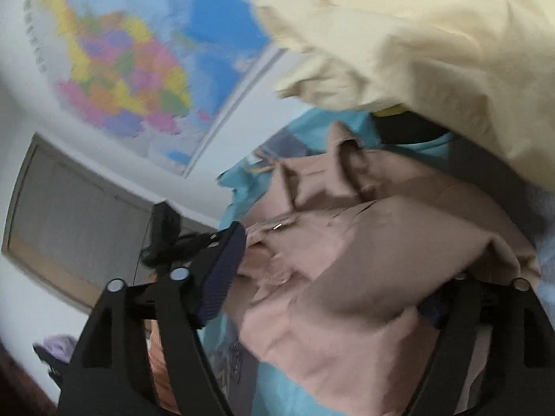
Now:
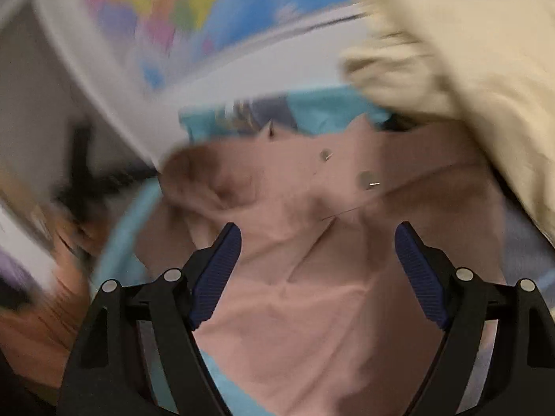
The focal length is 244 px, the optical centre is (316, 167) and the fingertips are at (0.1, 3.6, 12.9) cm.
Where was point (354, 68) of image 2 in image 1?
[297, 93]
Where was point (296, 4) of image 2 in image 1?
[244, 54]
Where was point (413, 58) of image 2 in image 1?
[325, 65]
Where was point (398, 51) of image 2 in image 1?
[310, 65]
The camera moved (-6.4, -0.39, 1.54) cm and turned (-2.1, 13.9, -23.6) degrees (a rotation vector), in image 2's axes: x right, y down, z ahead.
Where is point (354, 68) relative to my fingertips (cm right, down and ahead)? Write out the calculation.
Match in image 1: (297, 93)
Lens distortion: small
With the camera's turn undone = (297, 93) rotated by (2.1, -13.9, 23.6) degrees = (272, 67)
Shift in x = 272 - 354 = -82 px
Pixels from centre = 272 - 316 = -44 px
Depth = (focal length * move right - pixels from centre * move ahead) / shift = (244 * (-6.4) - (-44) * 1.54) / (-82) = (-1561.6 - (-67.76)) / (-82) = -1493.84 / (-82) = 18.2 cm
Right of the camera ~ 3.0 cm
Down from the camera ~ -7.9 cm
From the fingertips = (right, down, depth) - fingertips = (3.0, -7.9, 18.2) - (0.1, 3.6, 12.9) = (2.9, -11.5, 5.3) cm
Between the fingers? no
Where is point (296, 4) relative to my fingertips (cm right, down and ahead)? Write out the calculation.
Match in image 1: (244, 54)
Lens distortion: significant, but it mostly cancels in the depth
With the camera's turn undone = (244, 54) rotated by (2.1, -13.9, 23.6) degrees = (235, -1)
Shift in x = 235 - 296 = -61 px
Pixels from centre = 235 - 316 = -81 px
Depth = (focal length * move right - pixels from centre * move ahead) / shift = (244 * (-6.4) - (-81) * 1.54) / (-61) = (-1561.6 - (-124.74)) / (-61) = -1436.86 / (-61) = 23.6 cm
Right of the camera ~ -2.4 cm
Down from the camera ~ -18.9 cm
From the fingertips = (right, down, depth) - fingertips = (-2.4, -18.9, 23.6) - (0.1, 3.6, 12.9) = (-2.5, -22.5, 10.7) cm
Between the fingers? no
